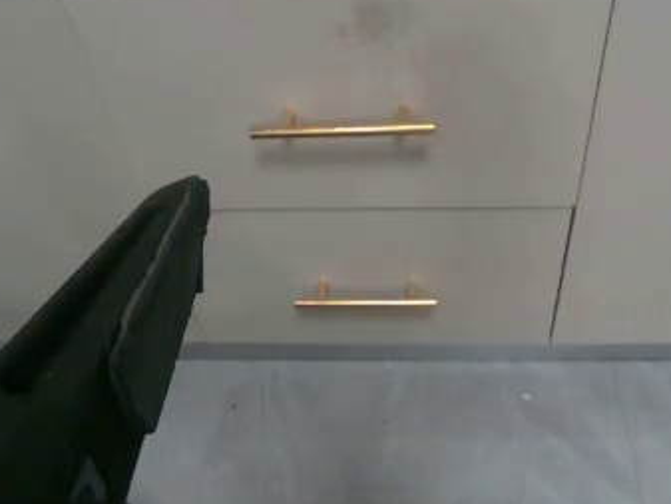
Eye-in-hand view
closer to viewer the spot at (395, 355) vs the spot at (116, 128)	The spot at (116, 128).
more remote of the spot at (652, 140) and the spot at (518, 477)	The spot at (518, 477).
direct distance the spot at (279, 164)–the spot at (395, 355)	34 cm.
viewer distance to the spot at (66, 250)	73 cm.
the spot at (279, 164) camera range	60 cm.
